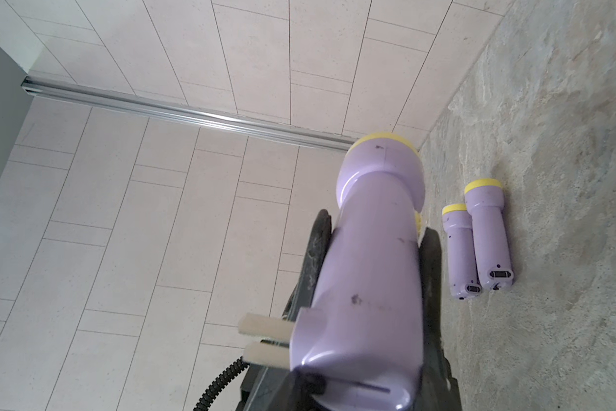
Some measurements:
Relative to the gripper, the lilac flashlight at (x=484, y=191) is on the right.
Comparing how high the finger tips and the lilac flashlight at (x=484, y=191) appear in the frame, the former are lower.
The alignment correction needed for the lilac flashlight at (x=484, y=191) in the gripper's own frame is 15.7 centimeters to the right and 9.4 centimeters down.
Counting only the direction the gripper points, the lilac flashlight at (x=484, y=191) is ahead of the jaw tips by 31.0 centimeters.
